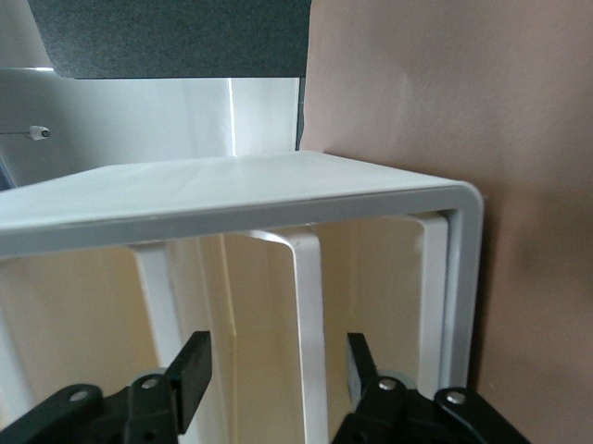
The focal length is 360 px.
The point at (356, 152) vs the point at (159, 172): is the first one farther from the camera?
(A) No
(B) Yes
(B) Yes
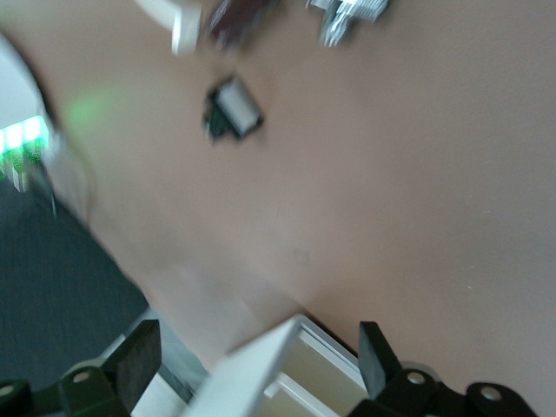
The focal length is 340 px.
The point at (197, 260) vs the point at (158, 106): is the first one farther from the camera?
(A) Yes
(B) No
(A) Yes
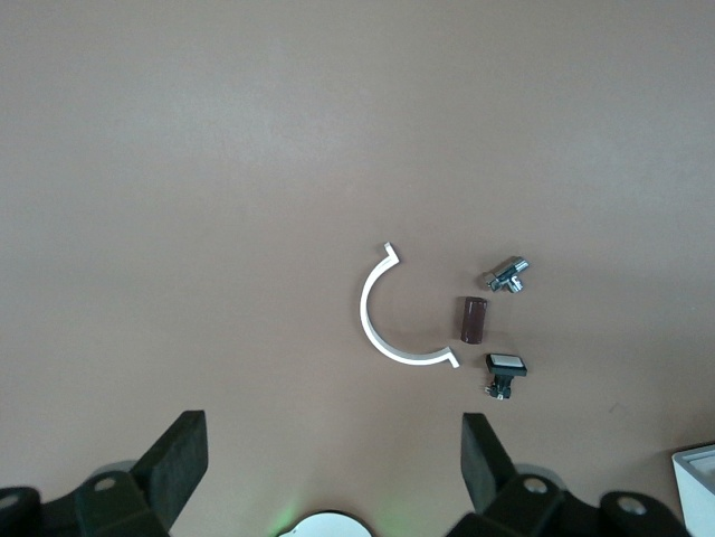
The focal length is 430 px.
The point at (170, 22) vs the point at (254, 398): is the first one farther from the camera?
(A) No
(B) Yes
(A) No
